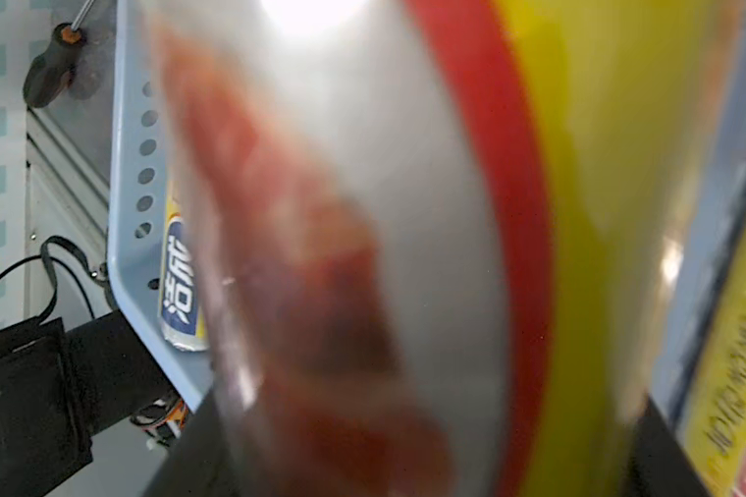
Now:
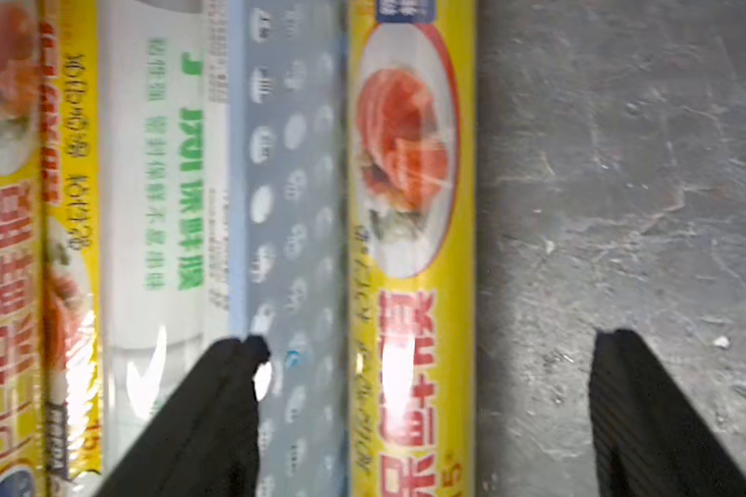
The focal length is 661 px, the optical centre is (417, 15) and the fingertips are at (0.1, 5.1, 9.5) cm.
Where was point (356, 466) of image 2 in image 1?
[704, 438]
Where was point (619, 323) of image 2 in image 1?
out of view
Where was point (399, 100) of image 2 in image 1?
out of view
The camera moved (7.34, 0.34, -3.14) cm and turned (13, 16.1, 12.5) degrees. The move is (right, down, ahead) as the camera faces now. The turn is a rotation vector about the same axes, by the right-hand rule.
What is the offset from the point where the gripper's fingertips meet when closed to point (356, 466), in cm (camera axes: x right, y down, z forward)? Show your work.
Match in image 1: (704, 438)
Lens distortion: small
Without the rotation = (704, 438) rotated by (-13, -16.1, -12.5) degrees = (637, 562)
Disparity in x = 637 - 356 = 281 px
Pixels from centre = 637 - 417 = 220 px
Depth = (focal length * move right - pixels from centre * move ahead) / disparity = (661 * 7.34 - 220 * (-3.14)) / 281 = (4851.74 - (-690.8)) / 281 = 5542.54 / 281 = 19.7 cm
Right of the camera ≈ -1.8 cm
Down from the camera ≈ 12.6 cm
From the fingertips = (right, down, depth) - fingertips = (-1.8, 12.6, 19.7) - (0.1, 5.1, 9.5) = (-1.9, 7.5, 10.2) cm
Between the fingers? no
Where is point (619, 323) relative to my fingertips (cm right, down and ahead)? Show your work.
Match in image 1: out of view, so can't triangulate
Depth ≈ 20.3 cm
Right of the camera ≈ 6.2 cm
Down from the camera ≈ 8.8 cm
From the fingertips = (right, down, depth) - fingertips = (6.2, 8.8, 20.3) - (0.1, 5.1, 9.5) = (6.1, 3.7, 10.8) cm
Between the fingers? no
